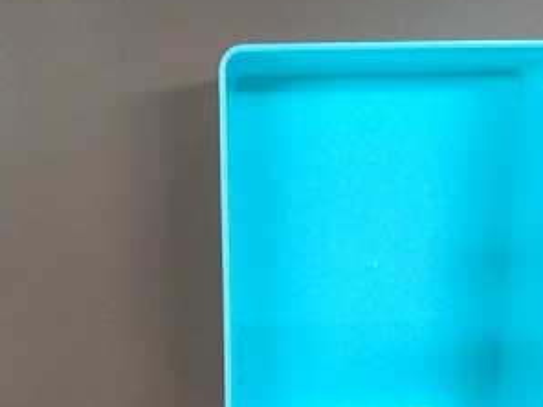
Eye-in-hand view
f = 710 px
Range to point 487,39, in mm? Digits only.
564
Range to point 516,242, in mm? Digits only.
558
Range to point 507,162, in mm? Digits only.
569
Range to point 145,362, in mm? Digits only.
570
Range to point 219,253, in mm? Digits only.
566
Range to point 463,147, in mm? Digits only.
567
